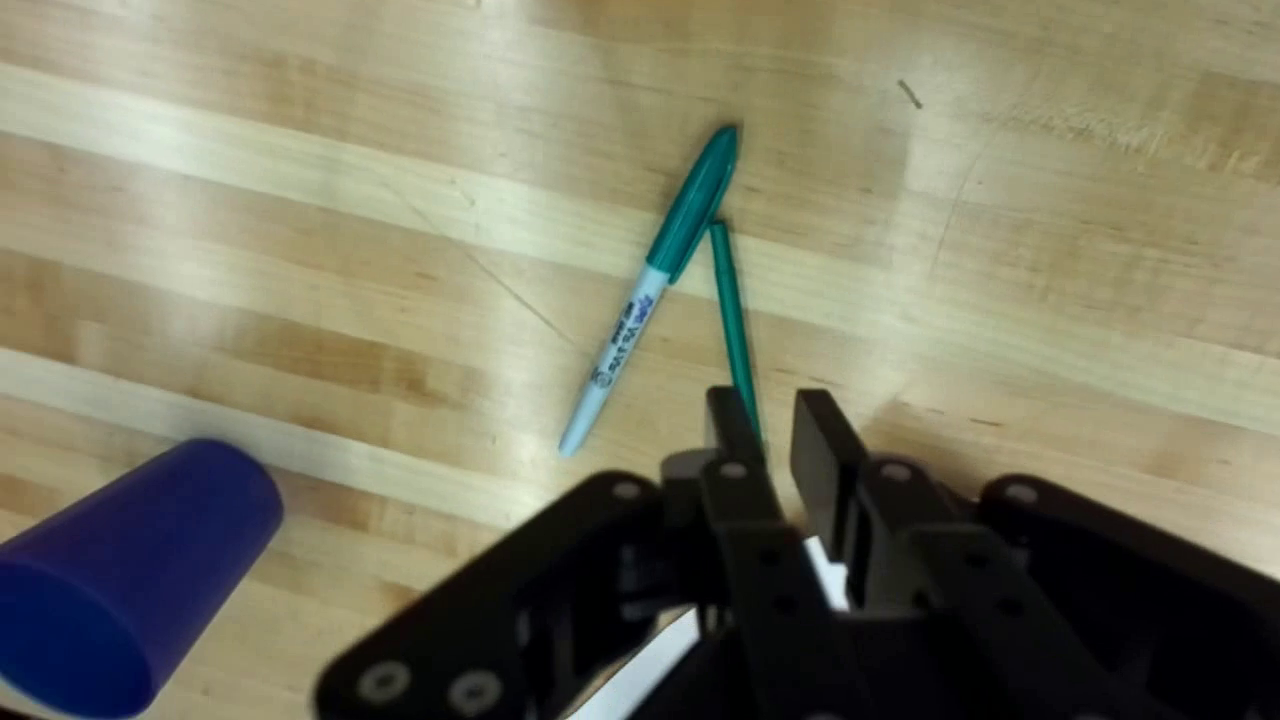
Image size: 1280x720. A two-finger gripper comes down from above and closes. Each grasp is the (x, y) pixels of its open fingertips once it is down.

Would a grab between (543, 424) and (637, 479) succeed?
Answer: No

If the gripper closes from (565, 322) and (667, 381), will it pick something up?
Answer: Yes

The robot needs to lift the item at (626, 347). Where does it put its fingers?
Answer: [[581, 307], [782, 402]]

